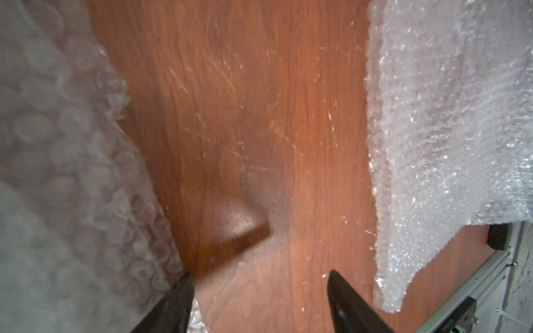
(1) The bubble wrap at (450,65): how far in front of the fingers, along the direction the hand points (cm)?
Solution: 10.4
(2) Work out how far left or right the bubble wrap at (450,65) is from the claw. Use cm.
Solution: right 14.8
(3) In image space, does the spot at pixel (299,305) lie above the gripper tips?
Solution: no
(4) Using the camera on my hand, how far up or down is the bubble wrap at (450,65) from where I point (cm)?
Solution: up 9.1
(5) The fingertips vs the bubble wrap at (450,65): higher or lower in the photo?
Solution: lower
